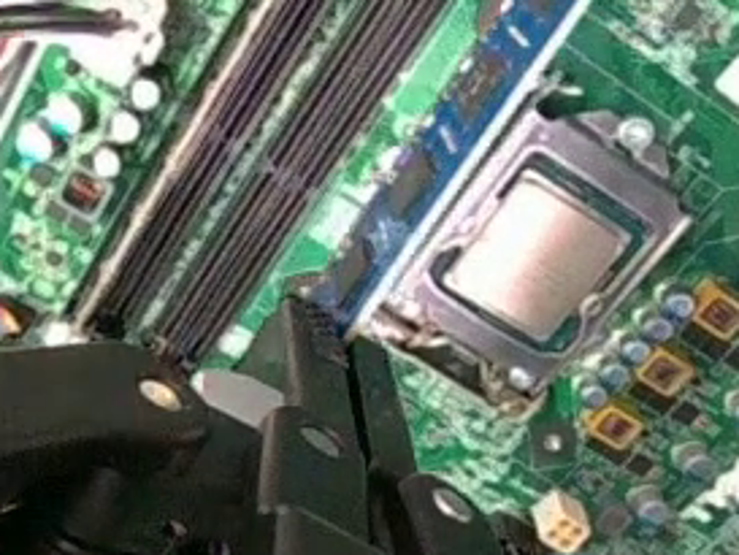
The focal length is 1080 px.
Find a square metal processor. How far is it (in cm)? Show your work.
Position in the image: (545, 253)
Endpoints: (499, 318), (576, 203)
Apparent size = √((576 - 499)² + (318 - 203)²) = 138 px
Actual size ≈ 3.1 cm
Distance = focal length × actual size / apparent size = 1080 × 3.1 / 138 = 24.3 cm
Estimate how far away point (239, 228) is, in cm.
24.7
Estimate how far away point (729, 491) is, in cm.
28.2
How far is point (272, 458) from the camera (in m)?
0.116
